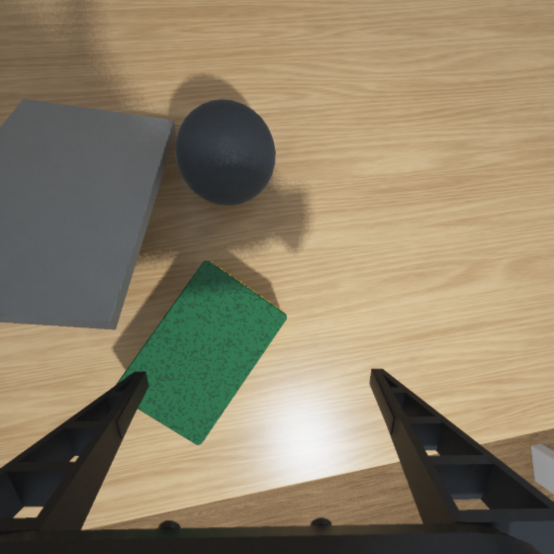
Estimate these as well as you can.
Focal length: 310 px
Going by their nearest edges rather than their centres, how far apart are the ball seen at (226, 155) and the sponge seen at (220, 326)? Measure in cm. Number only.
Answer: 3.6
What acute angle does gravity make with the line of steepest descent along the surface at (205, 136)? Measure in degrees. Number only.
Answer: 69
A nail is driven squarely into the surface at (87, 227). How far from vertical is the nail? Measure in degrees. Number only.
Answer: 32
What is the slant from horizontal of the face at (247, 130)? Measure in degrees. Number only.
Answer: 25
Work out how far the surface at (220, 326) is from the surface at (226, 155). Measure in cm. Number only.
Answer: 10.1
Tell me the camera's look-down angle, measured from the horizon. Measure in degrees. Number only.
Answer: 83
